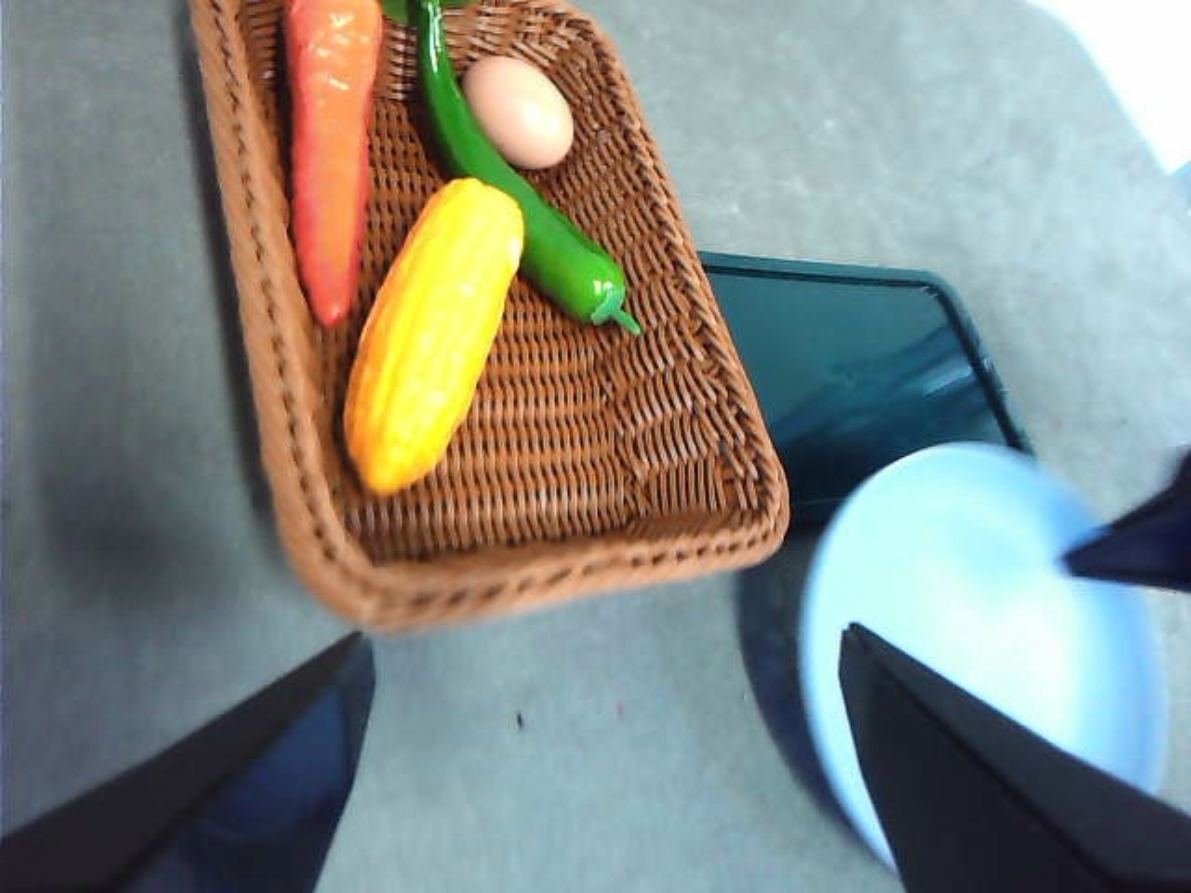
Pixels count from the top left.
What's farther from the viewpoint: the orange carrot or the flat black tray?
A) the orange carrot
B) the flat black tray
B
